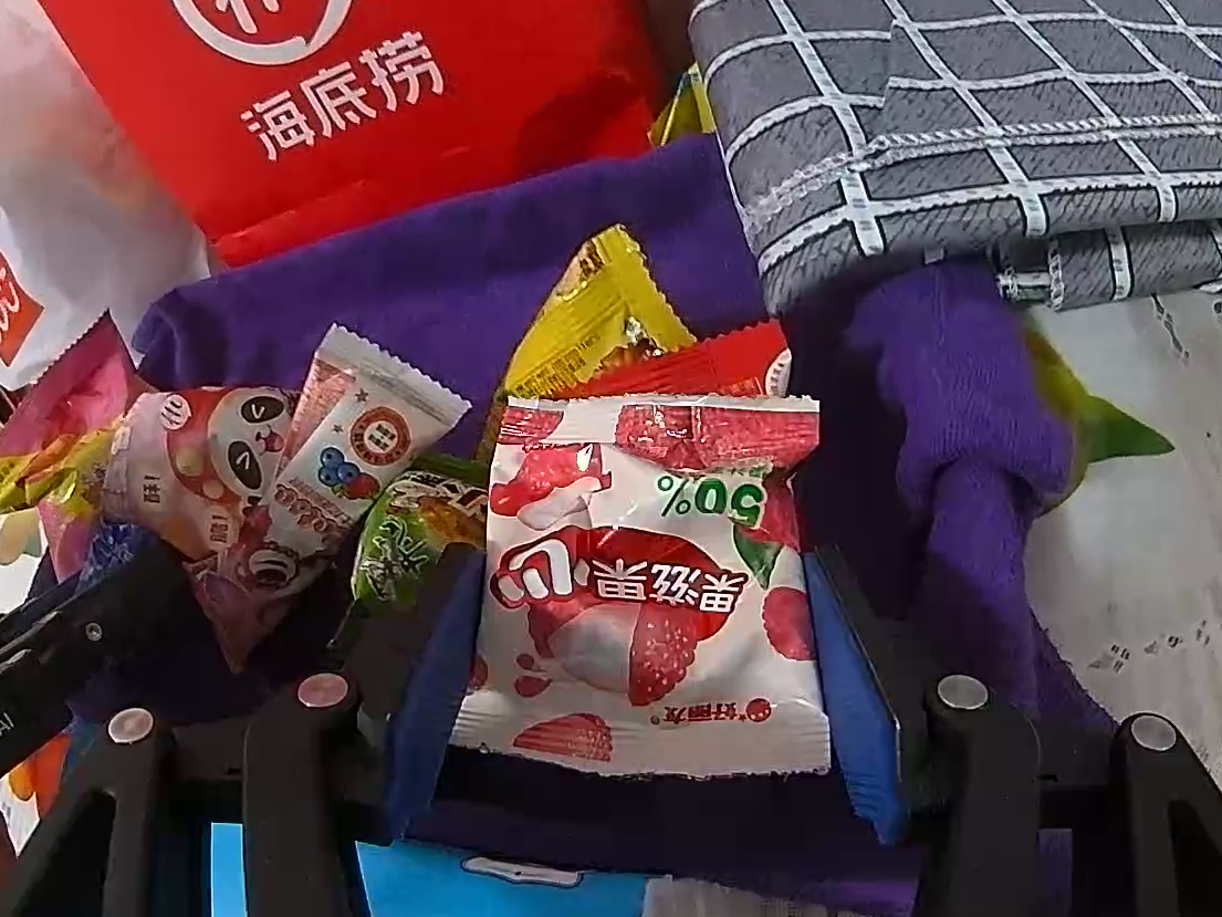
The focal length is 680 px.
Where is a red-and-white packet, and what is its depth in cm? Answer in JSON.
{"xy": [644, 637], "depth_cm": 9.9}
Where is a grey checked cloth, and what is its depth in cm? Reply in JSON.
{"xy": [1086, 58], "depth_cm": 16.9}
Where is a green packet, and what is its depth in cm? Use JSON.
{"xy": [436, 502], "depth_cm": 14.4}
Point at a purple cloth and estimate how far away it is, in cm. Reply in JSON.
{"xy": [448, 283], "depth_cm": 26.0}
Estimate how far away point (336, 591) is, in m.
0.176
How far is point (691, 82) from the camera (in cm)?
24.4
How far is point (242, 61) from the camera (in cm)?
21.1
